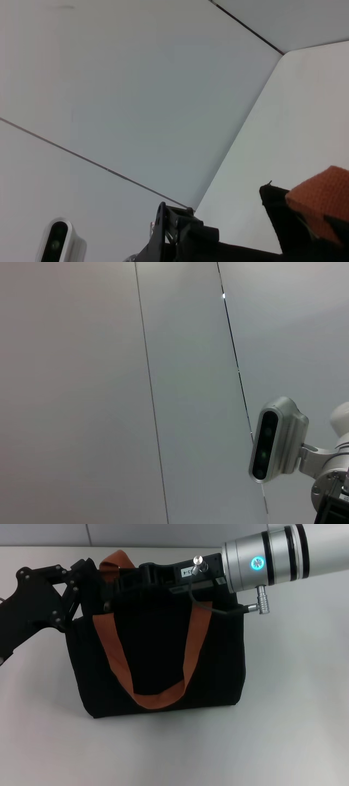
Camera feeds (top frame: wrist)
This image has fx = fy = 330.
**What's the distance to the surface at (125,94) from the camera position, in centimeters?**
68.4 centimeters

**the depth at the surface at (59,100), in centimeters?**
64.9 centimeters

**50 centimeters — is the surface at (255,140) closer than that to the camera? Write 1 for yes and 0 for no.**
0

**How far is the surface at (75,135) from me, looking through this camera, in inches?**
26.3 inches

